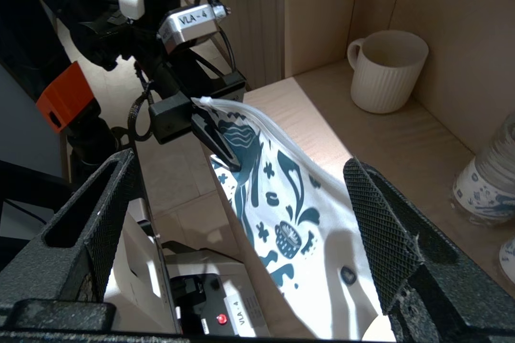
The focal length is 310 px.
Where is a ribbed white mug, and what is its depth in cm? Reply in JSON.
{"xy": [406, 54], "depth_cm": 47.5}
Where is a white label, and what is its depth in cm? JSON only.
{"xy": [486, 200], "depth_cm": 34.0}
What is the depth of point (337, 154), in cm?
47.2
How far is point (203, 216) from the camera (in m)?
1.210
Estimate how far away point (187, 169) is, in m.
1.362
